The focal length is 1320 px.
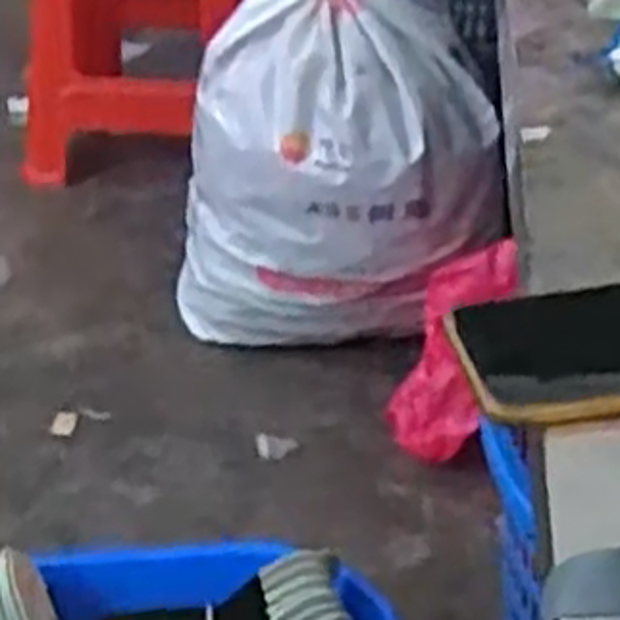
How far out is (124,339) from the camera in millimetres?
1744

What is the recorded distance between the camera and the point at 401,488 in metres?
1.537

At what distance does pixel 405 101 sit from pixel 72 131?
718 mm

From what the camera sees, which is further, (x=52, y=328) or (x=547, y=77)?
(x=52, y=328)

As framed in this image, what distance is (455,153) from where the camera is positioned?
1.539 m

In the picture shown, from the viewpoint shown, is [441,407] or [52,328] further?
[52,328]

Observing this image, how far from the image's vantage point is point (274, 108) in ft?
4.906

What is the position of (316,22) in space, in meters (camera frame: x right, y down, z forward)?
(0.008, -0.338, 1.545)

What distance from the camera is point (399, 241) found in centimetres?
158.3

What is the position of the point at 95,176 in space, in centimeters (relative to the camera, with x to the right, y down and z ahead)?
(-33.9, -21.1, 205.7)

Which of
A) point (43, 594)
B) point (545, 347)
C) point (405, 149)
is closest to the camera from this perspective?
point (545, 347)

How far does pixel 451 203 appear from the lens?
1.568 m

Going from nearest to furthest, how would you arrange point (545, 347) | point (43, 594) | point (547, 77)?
point (545, 347) < point (547, 77) < point (43, 594)

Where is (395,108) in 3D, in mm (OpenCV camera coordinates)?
(94, -222, 1458)

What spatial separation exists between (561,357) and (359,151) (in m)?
0.861

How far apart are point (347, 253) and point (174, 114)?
1.575ft

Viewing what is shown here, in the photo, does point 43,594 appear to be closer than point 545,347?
No

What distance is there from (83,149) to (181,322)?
16.84 inches

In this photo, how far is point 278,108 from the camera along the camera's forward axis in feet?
4.887

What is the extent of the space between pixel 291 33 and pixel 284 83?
0.095 m

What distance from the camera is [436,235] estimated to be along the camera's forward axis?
157.1cm

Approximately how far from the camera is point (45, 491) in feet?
4.964

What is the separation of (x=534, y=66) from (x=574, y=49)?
0.030 meters
